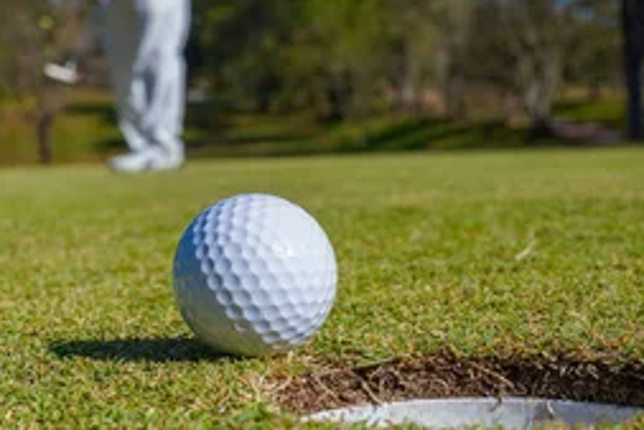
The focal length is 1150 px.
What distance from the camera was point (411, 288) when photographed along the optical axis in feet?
14.3

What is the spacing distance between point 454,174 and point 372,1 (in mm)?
41300

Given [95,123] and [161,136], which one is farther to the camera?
[95,123]

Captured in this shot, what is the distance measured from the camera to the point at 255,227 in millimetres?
3467

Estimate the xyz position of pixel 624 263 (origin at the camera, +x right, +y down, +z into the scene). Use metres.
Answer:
(1.21, 0.19, 4.83)

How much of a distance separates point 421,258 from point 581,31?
143ft

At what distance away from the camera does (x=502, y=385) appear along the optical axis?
10.4 ft

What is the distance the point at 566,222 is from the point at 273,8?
2377 inches

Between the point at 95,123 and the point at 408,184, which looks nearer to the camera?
the point at 408,184

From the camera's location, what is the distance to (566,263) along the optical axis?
15.9 feet

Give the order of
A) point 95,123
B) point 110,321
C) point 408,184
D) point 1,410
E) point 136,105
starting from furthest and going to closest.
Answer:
1. point 95,123
2. point 136,105
3. point 408,184
4. point 110,321
5. point 1,410

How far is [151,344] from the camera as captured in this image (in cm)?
351

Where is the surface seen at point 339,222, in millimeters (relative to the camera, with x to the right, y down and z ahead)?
(99, 45, 6932)

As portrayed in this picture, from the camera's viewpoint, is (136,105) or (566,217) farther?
(136,105)

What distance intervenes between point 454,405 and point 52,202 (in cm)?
695

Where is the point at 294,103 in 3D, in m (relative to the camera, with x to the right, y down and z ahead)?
(-1.41, -5.50, 56.60)

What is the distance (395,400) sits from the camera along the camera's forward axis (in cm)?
311

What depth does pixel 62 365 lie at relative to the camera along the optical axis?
10.4ft

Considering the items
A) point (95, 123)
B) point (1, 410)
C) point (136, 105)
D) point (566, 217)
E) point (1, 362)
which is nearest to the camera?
point (1, 410)

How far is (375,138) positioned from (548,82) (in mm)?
7009

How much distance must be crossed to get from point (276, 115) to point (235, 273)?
187 ft

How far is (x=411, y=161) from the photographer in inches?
613

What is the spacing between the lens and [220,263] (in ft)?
10.8
